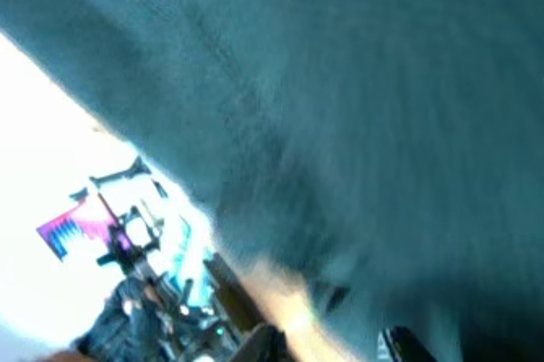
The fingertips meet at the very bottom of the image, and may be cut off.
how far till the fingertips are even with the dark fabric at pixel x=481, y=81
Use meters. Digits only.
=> 0.006
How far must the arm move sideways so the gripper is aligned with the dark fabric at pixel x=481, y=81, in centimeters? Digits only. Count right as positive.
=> +2.3
